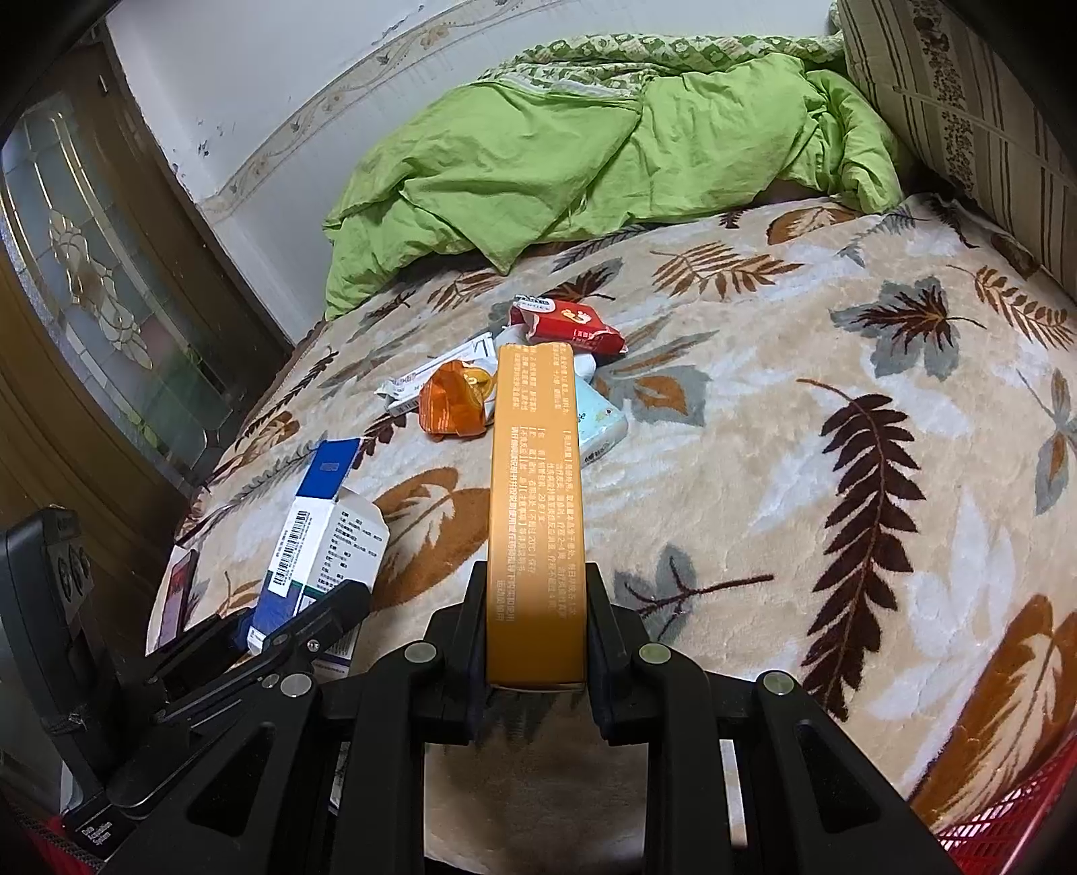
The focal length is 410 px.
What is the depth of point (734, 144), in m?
0.388
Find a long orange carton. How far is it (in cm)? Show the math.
Position in the image: (534, 498)
Endpoints: (489, 516), (582, 516)
Size in the image = 582 - 489 = 93 px
True size ≈ 2.3 cm
Distance = focal length · true size / size in the image = 410 · 2.3 / 93 = 10.1 cm
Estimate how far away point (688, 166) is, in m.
0.439
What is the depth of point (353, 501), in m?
0.182
